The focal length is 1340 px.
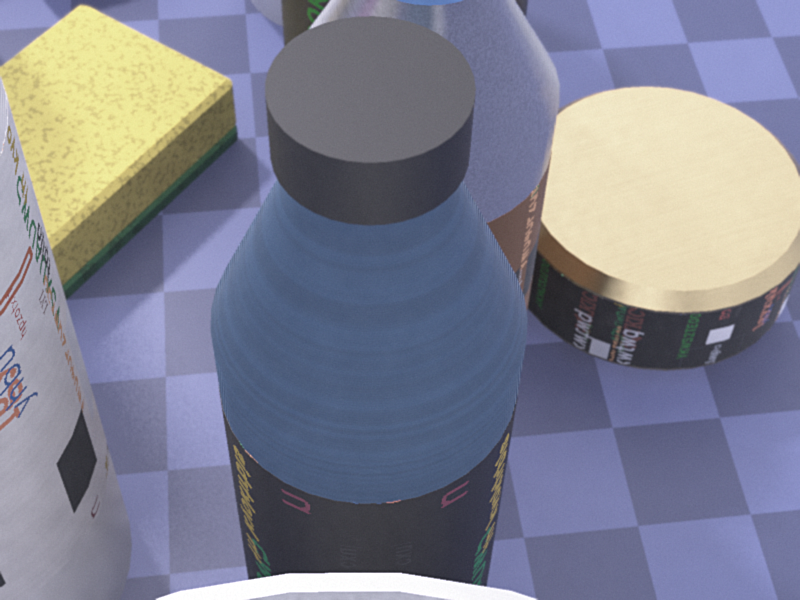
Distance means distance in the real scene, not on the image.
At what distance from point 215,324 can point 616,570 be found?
0.155m

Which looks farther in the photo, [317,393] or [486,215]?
[486,215]

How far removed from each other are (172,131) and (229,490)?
4.39 inches

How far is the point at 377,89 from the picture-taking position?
7.47 inches

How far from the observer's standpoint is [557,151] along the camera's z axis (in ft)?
1.246

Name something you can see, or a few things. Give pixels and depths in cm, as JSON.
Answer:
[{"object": "sponge", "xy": [111, 133], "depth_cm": 39.3}]

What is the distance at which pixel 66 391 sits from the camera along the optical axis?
267mm

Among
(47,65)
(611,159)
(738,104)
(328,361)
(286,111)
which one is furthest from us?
(738,104)

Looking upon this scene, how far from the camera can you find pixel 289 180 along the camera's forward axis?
192 millimetres

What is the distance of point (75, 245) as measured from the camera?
377mm

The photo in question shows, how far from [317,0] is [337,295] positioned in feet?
0.480

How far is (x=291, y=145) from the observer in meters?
0.185

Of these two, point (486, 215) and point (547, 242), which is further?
point (547, 242)

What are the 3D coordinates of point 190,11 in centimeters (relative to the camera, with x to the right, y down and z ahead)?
(-7.3, -10.1, 46.6)

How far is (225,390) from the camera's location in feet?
0.751

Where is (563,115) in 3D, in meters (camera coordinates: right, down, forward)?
(0.048, -0.054, 0.389)

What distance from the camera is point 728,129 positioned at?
38.7cm

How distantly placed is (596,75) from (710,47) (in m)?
0.043
